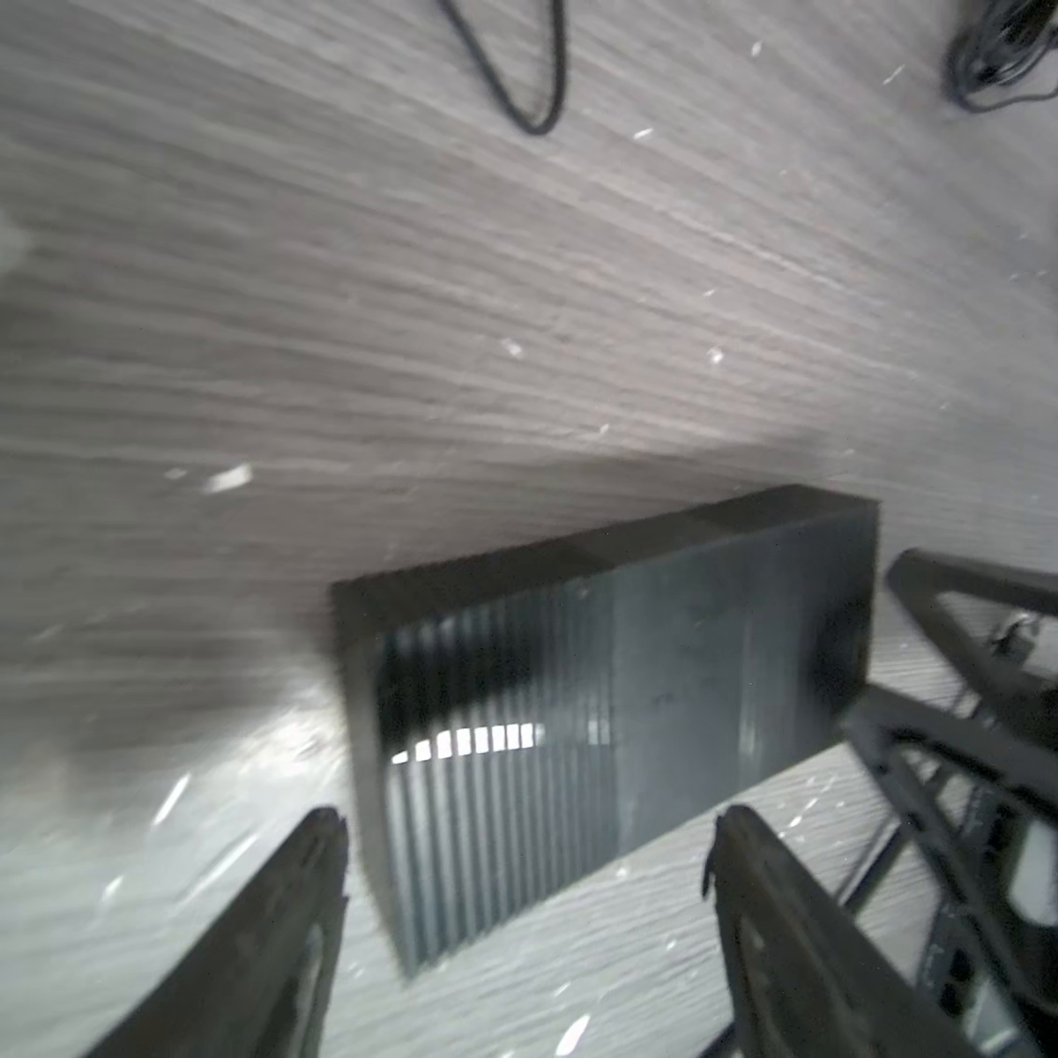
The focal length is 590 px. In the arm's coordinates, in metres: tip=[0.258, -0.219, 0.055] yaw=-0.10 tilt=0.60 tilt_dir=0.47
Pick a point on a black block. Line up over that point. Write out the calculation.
Black block: pixel (587, 681)
Going straight down, the gripper lands at: (469, 787)
Gap right in the picture ~ 0.027 m
Gap up in the picture ~ 0.014 m
Picture right, in the arm's axes = (cos(yaw), sin(yaw)) = (cos(-0.10), sin(-0.10)) = (0.995, -0.100)
Picture up, in the arm's axes = (-sin(yaw), cos(yaw)) = (0.100, 0.995)
Move = gap right * picture right + gap up * picture up = 0.027 * (0.995, -0.100) + 0.014 * (0.100, 0.995) = (0.028, 0.011) m
Goal = tip + move = (0.258, -0.219) + (0.028, 0.011) = (0.286, -0.208) m
Length of the move = sqrt(0.028**2 + 0.011**2) = 0.030 m
Already lined up (within 0.02 m)? 0.030 >= 0.02, so no
